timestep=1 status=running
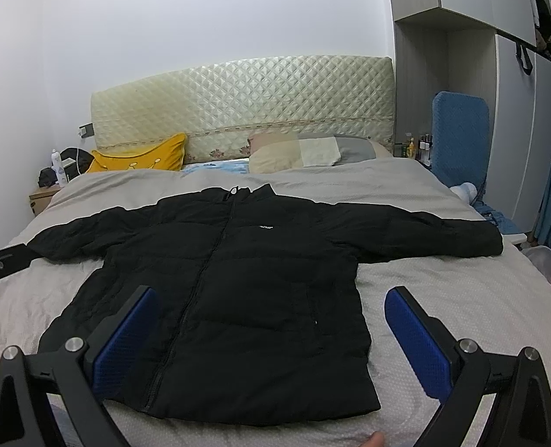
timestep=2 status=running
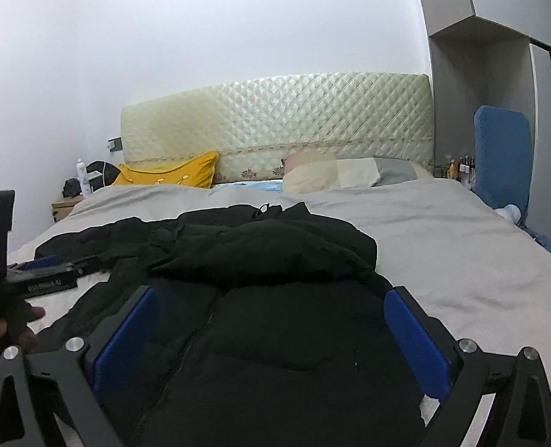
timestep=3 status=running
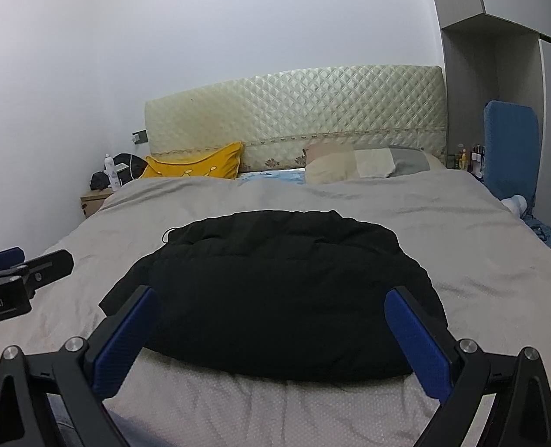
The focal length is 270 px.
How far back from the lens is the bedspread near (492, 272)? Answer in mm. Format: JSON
{"estimate_mm": 449}

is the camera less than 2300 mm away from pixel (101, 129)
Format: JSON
{"estimate": true}

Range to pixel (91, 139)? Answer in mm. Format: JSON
{"estimate_mm": 1505}

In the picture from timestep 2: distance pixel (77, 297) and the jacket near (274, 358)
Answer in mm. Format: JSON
{"estimate_mm": 477}

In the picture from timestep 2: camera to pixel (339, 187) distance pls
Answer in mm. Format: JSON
{"estimate_mm": 988}

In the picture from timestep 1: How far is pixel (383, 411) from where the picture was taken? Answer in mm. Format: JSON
{"estimate_mm": 258}

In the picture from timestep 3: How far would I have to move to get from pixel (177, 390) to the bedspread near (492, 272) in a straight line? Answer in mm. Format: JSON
{"estimate_mm": 672}

